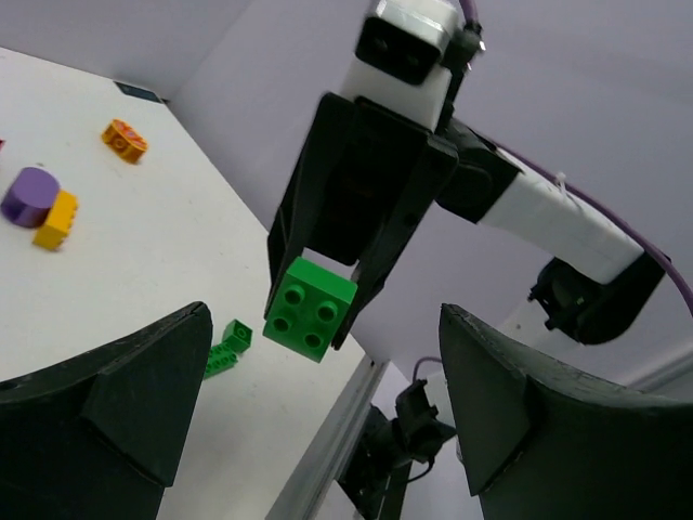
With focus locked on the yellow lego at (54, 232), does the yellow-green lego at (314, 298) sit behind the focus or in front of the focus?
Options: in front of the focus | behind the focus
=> in front of the focus
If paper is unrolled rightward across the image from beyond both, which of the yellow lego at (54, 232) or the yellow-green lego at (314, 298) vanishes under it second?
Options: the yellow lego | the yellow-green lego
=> the yellow-green lego
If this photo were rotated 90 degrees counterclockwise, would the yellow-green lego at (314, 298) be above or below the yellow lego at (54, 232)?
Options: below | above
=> above
